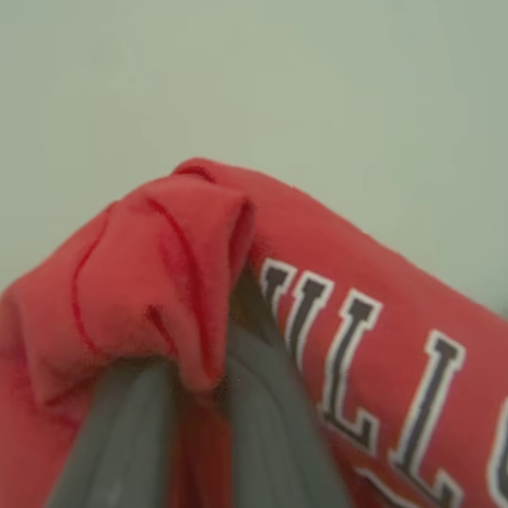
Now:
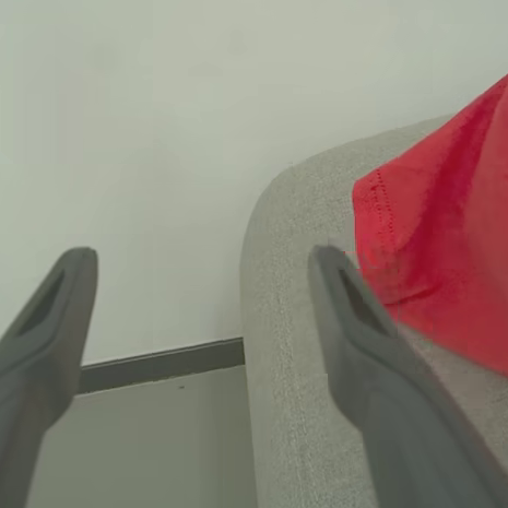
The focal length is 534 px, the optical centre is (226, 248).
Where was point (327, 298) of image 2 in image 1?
moved
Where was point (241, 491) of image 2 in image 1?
out of view
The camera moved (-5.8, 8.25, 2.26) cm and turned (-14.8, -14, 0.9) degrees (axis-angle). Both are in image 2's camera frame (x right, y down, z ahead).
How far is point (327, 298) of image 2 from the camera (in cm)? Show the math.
In image 1: it moved, so can't triangulate
Depth by eye ≈ 9.9 cm
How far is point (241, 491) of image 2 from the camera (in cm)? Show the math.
In image 1: out of view, so can't triangulate
Depth by eye ≈ 59.5 cm
